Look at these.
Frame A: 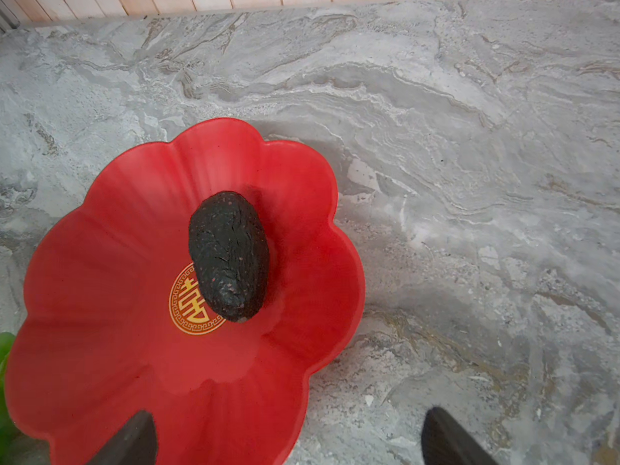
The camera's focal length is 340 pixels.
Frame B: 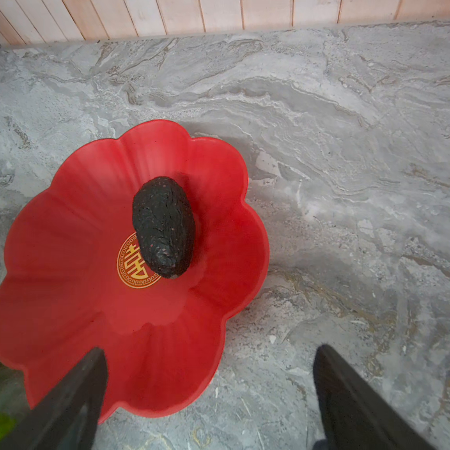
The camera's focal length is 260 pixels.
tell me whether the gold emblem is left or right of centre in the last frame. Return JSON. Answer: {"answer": "left"}
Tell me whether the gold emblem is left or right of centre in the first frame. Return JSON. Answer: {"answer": "left"}
